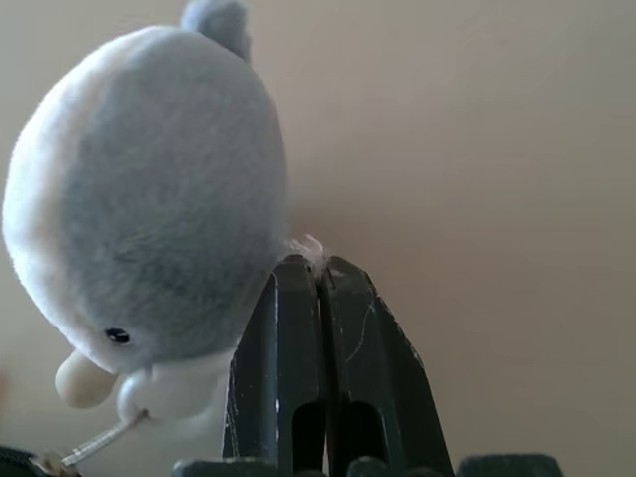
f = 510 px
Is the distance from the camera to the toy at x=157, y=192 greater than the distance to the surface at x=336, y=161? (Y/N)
N

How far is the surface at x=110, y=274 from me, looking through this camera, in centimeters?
I'd estimate 11.4 cm.

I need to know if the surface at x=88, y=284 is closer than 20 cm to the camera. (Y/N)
Y

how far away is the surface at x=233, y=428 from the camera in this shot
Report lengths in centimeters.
The surface at x=233, y=428 sits about 8.2 cm away.

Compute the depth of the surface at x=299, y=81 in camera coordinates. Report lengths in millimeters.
I'd say 219 mm.

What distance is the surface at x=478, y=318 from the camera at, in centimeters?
Its depth is about 16.0 cm.

